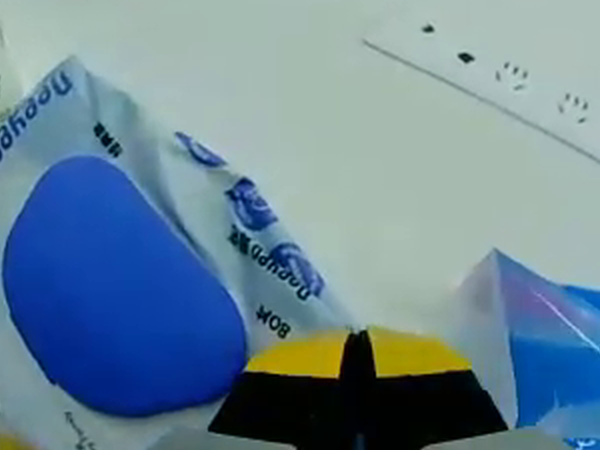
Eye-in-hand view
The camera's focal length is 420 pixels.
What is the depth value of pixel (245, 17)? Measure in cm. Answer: 25.8 centimetres
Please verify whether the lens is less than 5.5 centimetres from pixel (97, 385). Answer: no
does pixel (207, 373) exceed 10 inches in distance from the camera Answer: no
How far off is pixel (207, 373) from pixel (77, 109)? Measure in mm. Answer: 127 millimetres
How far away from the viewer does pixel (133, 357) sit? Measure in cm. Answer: 13.5 centimetres
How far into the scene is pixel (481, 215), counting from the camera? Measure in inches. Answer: 6.8 inches
